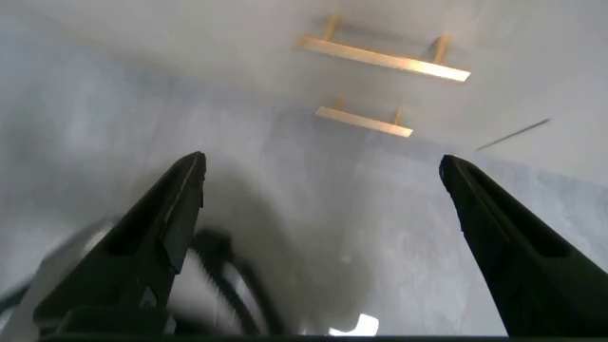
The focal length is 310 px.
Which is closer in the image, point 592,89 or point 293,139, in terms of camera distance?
point 592,89

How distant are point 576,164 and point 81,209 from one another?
1025 millimetres

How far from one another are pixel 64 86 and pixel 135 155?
0.939ft

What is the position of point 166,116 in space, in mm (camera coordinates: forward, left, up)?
(759, 331, 132)

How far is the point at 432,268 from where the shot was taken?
0.63 m

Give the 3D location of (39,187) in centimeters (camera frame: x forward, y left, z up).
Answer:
(80.3, 68.1, -4.5)

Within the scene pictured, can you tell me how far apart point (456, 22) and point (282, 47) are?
0.636ft

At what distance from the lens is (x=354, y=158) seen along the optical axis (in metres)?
0.68

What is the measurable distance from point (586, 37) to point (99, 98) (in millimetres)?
927

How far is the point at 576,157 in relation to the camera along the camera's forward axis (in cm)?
43.9

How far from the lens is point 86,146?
0.79 meters

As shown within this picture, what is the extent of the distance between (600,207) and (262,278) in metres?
0.70

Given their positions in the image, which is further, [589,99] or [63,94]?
[63,94]

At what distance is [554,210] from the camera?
0.61m

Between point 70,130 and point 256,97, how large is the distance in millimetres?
506

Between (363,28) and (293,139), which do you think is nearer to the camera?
(363,28)

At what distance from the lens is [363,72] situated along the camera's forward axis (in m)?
0.37

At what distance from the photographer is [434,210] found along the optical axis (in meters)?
0.64

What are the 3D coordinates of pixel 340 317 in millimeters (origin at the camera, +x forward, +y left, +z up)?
(653, -81, -311)

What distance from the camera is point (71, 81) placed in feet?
2.66

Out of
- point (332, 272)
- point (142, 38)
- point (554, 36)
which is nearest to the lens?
point (554, 36)

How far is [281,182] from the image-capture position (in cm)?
69.7

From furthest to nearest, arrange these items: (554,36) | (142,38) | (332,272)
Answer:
(332,272)
(142,38)
(554,36)
